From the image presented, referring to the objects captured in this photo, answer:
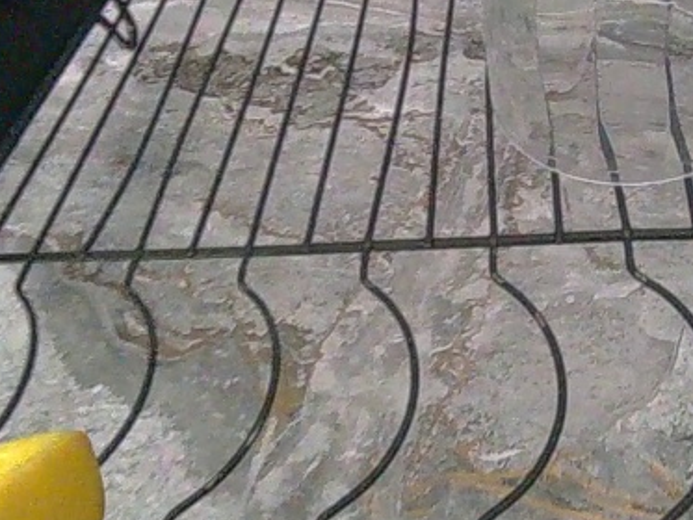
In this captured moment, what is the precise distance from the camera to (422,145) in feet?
0.830

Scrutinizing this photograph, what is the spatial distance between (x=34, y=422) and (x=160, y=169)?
9.7 centimetres

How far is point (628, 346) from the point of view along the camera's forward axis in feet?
0.629

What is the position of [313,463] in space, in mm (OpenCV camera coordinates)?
(-8, 53, 200)

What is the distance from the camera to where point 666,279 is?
19.9 centimetres

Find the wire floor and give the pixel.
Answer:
[409, 353]

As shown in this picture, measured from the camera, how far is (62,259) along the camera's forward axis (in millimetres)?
259

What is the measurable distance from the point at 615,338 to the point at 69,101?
0.793 ft

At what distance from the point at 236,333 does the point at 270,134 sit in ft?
0.276

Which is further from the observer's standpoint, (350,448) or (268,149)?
(268,149)

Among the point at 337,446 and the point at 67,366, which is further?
the point at 67,366

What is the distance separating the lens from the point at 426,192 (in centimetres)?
24.1

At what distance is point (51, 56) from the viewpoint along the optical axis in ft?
0.941

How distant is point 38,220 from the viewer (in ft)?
0.930

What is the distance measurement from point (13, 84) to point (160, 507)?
159mm

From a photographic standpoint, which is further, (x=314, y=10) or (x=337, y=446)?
(x=314, y=10)

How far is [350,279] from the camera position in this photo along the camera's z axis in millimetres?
230

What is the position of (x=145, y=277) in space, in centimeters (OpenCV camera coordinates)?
(-6.6, 0.5, 25.3)
